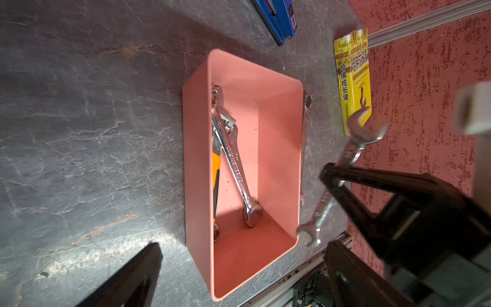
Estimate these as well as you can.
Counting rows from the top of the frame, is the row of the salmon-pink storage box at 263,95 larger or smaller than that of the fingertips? smaller
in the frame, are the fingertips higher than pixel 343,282 yes
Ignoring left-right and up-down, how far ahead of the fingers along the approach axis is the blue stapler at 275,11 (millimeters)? 300 millimeters
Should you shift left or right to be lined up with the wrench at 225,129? left
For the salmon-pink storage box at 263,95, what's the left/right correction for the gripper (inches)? right by 1.3 inches
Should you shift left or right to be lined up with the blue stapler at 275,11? right
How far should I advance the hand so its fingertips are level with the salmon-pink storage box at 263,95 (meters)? 0.238 meters
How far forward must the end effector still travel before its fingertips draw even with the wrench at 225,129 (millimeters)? 176 millimeters
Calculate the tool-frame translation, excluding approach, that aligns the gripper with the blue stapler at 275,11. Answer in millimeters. right by 54 millimeters, up by 156 millimeters
